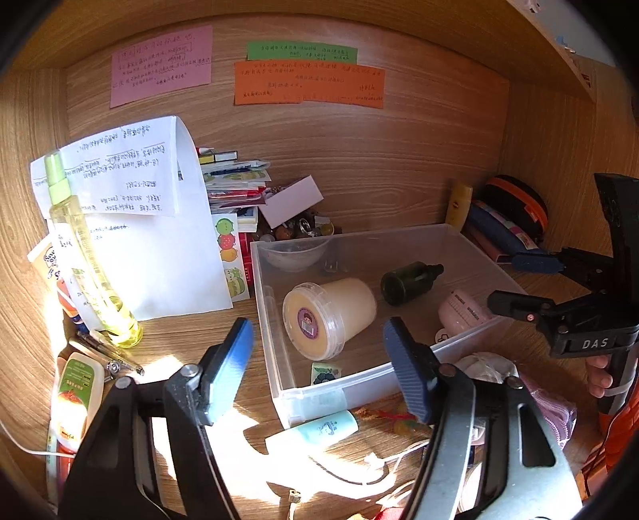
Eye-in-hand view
**Estimate depth: the mint tube. In m, please.**
0.15 m

**What depth does the camera see the curled white sheet located at column 160, row 240 at? In m, please.**
0.20 m

**what depth is point column 182, row 213 at
In m, please.**
0.19 m

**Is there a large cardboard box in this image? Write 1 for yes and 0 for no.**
0

**Point column 257, row 182 or point column 402, row 203, farther from camera?**
point column 402, row 203

